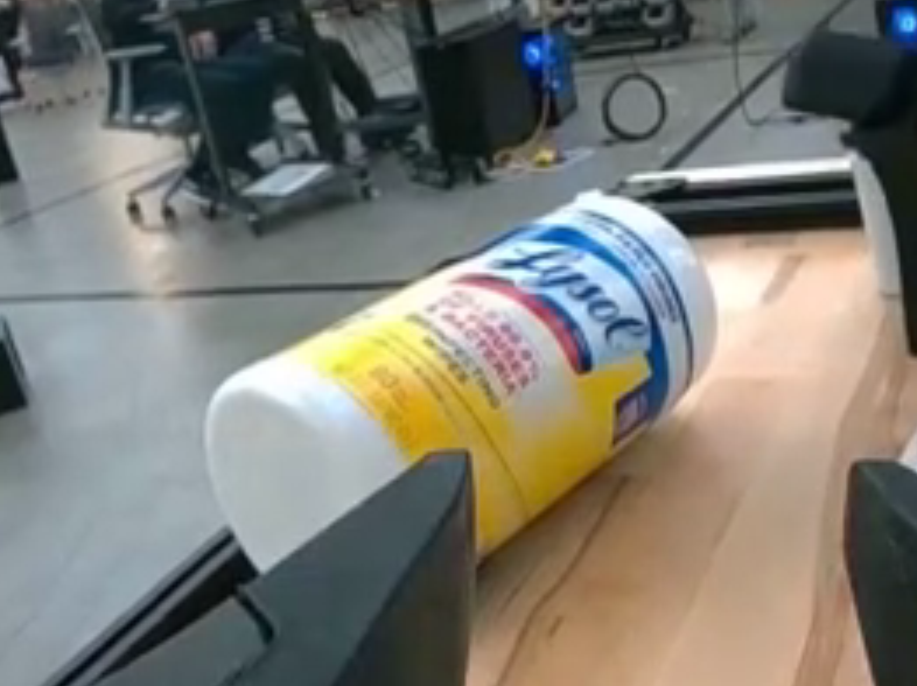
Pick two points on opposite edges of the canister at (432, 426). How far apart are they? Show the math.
Physical size ≈ 23.2 cm
Edge pixels: (233, 529), (709, 285)
Size in the image = √((709 − 233)² + (529 − 285)²) = 535 px
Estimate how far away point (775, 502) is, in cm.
47.1
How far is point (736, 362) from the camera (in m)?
0.595
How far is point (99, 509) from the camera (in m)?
2.469
